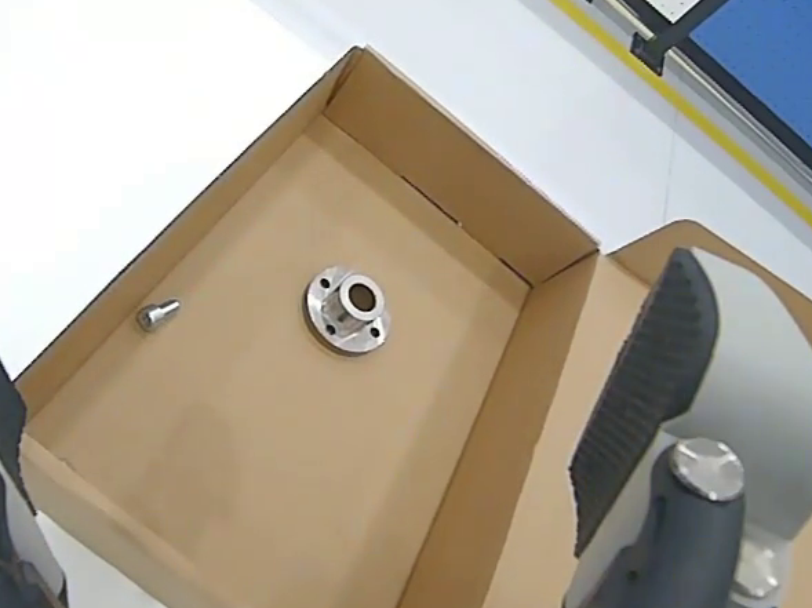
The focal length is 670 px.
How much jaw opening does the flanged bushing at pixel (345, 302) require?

46 mm

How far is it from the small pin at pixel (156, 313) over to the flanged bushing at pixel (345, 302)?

101 mm

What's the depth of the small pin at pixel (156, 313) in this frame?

335 mm

